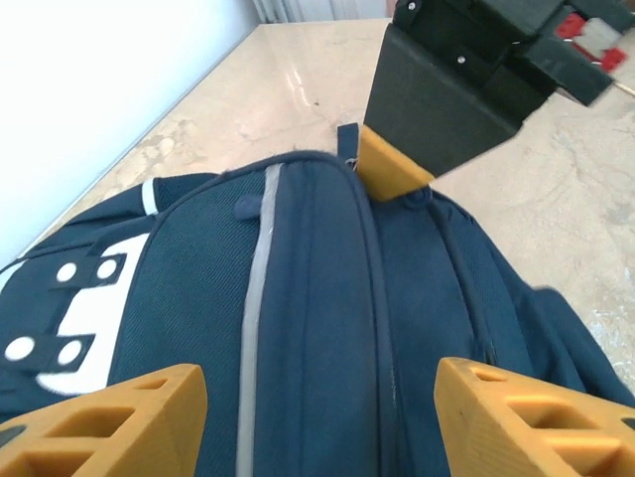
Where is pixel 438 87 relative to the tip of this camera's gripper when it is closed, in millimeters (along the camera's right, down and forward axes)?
(43, -86, 42)

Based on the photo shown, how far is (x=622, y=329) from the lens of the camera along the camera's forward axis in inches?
9.50

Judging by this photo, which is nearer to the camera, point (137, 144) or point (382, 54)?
point (382, 54)

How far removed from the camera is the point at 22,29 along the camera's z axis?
0.48 m

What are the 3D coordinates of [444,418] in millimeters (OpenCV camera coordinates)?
(30, 42, 88)

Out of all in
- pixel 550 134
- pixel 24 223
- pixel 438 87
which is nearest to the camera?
pixel 438 87

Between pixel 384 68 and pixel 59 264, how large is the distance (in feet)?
0.93

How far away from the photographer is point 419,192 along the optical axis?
0.19 meters

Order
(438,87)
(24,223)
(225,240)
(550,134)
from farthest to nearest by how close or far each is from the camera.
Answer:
(24,223), (550,134), (225,240), (438,87)

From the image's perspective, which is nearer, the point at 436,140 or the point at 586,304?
the point at 436,140

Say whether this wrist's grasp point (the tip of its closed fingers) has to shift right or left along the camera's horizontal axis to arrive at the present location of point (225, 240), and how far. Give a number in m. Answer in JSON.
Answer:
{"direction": "left", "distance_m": 0.050}

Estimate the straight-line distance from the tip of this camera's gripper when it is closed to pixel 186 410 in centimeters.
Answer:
3.1

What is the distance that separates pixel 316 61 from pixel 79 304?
0.46m

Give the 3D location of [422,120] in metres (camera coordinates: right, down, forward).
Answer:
(0.040, -0.043, 0.143)

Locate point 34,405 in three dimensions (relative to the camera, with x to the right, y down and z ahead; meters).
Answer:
(-0.159, 0.096, 0.217)

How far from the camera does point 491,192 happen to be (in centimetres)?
33.5

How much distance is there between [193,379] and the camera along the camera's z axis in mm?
87

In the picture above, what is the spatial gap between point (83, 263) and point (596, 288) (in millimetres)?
366

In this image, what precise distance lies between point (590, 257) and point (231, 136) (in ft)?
1.35

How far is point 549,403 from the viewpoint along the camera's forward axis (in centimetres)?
7.0

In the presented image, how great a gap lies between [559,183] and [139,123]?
611 millimetres

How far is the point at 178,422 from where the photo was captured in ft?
0.26

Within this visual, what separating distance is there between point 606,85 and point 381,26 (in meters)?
0.55

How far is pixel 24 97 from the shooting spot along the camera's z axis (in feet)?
1.64

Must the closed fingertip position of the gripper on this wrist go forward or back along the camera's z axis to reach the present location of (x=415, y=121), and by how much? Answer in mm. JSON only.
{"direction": "forward", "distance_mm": 51}

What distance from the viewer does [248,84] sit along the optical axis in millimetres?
585
